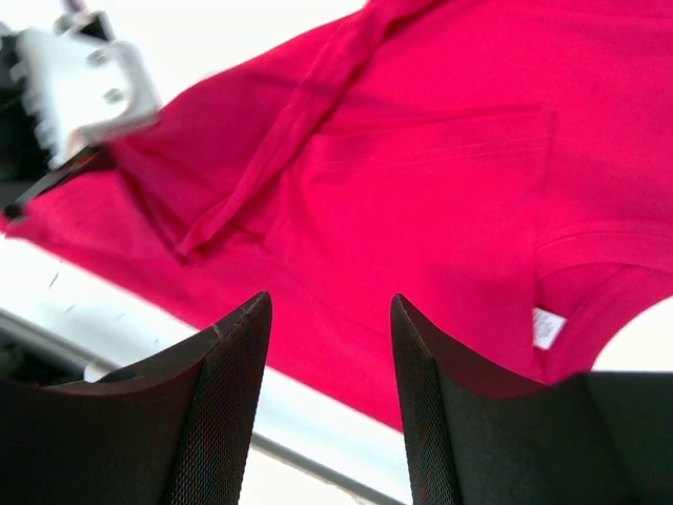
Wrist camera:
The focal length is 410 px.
[request] Estimate the distance from the camera to the point at (378,158).
[reply] Approximately 28.7 cm.
[request] Estimate the distance from the camera to the point at (33,74).
[reply] Approximately 20.8 cm.
[request] Estimate the distance from the camera to the point at (57,189).
[reply] Approximately 38.0 cm.
[request] Estimate the distance from the camera to the point at (116,180).
[reply] Approximately 35.7 cm.
[request] Estimate the distance from the camera to the point at (465,260).
[reply] Approximately 27.8 cm.
[request] Estimate the distance from the camera to the point at (177,308).
[reply] Approximately 36.5 cm.
[request] how far away is the point at (353,437) from the camera in this shot
[reply] Maybe 33.5 cm.
